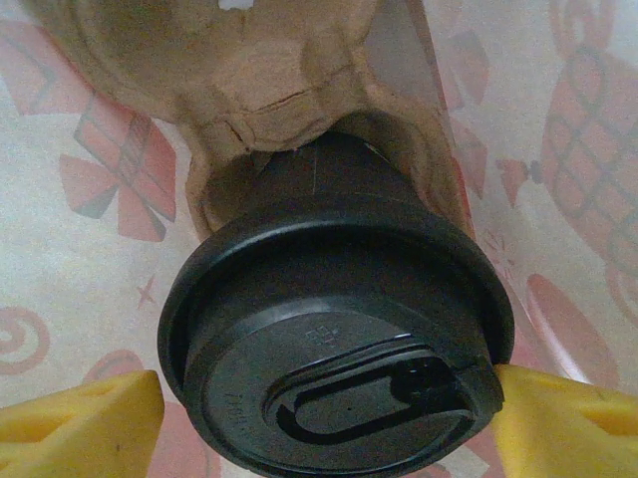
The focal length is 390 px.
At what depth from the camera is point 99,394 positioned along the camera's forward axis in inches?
3.03

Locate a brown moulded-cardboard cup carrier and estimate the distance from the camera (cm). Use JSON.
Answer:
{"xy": [259, 60], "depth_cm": 12.4}

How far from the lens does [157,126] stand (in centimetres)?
15.3

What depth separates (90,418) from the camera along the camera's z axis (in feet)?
0.222

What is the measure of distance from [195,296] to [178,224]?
7.6cm

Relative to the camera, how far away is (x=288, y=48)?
12.0 cm

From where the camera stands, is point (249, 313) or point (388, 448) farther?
point (388, 448)

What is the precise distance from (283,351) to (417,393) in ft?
0.100

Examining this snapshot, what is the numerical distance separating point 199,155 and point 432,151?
0.085 meters

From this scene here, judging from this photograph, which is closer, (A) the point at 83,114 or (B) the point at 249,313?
(B) the point at 249,313

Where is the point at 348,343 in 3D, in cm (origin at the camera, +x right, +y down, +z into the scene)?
(0.5, 1.9, 7.3)

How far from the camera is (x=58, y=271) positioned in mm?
105

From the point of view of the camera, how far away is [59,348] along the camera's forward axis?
9.9 centimetres

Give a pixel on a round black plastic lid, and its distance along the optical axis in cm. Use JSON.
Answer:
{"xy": [329, 329], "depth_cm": 7.0}

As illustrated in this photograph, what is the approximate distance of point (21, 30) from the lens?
0.109m

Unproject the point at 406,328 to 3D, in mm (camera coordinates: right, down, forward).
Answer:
(16, 16, 71)

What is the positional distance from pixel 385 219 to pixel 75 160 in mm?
99

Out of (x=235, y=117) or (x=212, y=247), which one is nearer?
(x=212, y=247)

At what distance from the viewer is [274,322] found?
2.74 inches
